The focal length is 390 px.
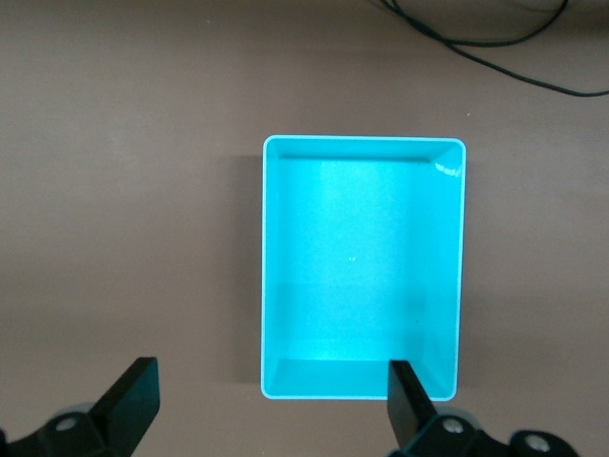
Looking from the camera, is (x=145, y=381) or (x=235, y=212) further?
(x=235, y=212)

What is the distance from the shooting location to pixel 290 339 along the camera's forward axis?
1.886 feet

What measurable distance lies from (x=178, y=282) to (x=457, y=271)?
38.1cm

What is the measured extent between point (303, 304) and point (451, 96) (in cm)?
36.5

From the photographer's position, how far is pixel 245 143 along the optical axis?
0.561 meters

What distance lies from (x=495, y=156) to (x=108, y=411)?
0.581 metres

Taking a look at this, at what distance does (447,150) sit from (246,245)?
300mm

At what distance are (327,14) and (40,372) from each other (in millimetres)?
670

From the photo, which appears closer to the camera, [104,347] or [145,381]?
[145,381]

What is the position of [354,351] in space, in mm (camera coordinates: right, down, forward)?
(74, 181, 576)

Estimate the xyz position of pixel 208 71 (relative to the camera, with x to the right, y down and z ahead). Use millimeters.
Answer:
(-137, -224, 556)

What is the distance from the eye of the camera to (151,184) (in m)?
0.564

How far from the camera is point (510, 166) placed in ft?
1.851

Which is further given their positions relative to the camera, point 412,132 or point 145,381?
point 412,132

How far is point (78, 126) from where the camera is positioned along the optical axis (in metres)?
0.559

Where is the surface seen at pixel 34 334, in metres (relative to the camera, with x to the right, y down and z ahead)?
(-0.400, 0.157, 0.575)

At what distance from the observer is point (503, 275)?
57.3cm

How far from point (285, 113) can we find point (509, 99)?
0.321 m

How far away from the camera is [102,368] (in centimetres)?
57.8

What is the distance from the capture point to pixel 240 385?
580 mm

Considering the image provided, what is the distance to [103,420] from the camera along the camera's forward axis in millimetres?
113
